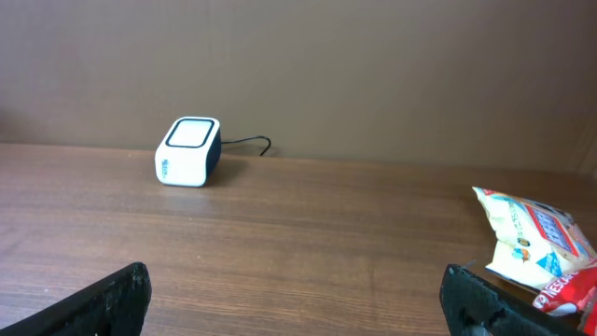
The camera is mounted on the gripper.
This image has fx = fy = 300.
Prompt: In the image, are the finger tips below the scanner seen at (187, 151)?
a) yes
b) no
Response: a) yes

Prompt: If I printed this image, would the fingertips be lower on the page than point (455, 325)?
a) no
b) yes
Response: a) no

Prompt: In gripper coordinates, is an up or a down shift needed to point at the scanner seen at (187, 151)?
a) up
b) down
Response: b) down

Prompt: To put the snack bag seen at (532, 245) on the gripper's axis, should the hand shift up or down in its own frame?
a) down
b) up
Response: a) down

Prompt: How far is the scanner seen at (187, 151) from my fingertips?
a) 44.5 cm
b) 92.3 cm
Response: a) 44.5 cm

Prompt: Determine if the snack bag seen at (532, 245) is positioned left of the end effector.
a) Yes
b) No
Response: b) No

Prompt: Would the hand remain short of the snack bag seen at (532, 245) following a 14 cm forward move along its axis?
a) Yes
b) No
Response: a) Yes

